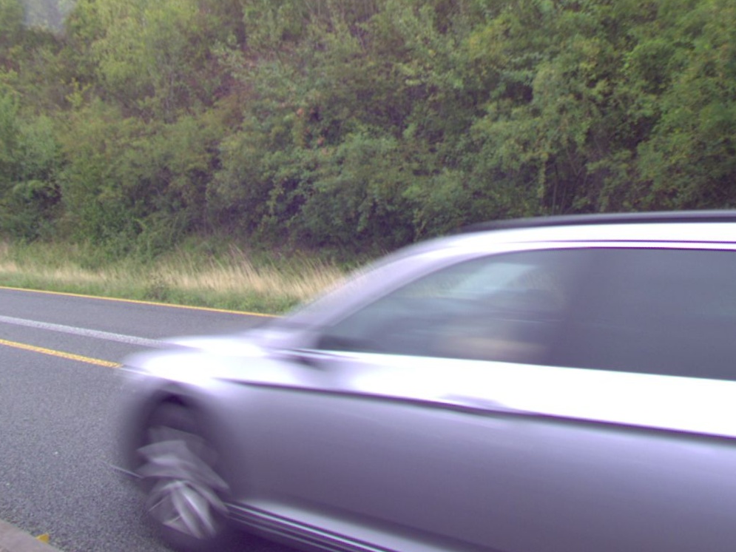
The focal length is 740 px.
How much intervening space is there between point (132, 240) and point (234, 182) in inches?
175

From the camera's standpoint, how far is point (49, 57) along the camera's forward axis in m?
28.6

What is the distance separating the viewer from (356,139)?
551 inches

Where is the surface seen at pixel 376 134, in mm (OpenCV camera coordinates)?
(181, -3076, 16341)

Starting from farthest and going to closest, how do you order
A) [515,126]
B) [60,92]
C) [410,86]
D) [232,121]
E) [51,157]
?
[60,92], [51,157], [232,121], [410,86], [515,126]

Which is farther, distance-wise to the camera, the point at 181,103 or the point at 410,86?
the point at 181,103

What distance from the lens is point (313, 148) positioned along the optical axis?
1606 centimetres

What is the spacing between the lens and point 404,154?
650 inches

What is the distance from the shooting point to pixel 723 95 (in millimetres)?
10873

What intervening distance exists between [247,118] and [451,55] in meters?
6.92

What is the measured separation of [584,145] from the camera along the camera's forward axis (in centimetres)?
1451

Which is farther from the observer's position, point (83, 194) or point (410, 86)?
point (83, 194)

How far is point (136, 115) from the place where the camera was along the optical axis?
79.1ft

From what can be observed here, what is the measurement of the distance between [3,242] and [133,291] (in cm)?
1202

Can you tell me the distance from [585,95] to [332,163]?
16.4 ft

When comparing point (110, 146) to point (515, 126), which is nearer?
point (515, 126)

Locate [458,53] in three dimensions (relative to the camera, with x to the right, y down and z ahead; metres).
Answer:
(1.76, -4.22, 14.37)

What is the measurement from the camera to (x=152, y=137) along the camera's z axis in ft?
68.0

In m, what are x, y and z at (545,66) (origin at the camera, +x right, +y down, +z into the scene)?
(3.29, -3.81, 13.89)

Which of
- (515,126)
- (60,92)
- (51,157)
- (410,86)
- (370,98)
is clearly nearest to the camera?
(515,126)

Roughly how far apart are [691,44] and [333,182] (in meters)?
6.25

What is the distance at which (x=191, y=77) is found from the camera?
22.9m

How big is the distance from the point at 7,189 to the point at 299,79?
460 inches
